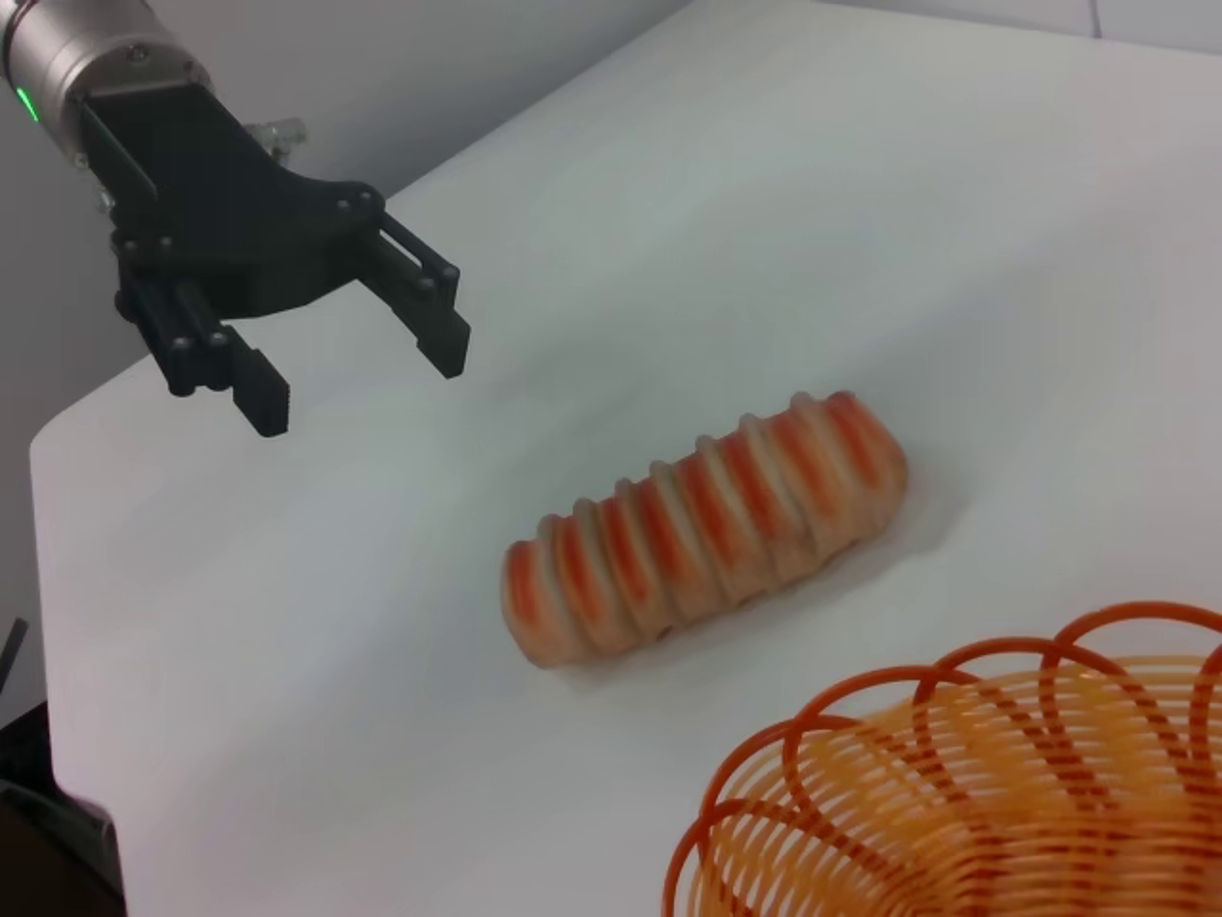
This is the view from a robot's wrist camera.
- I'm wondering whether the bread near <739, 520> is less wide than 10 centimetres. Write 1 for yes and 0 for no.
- 1
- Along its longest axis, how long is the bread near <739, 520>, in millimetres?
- Probably 145 millimetres.
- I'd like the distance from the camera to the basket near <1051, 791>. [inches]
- The camera is 11.4 inches from the basket near <1051, 791>.
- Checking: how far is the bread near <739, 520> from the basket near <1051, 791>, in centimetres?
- Somewhere around 12.8 centimetres.
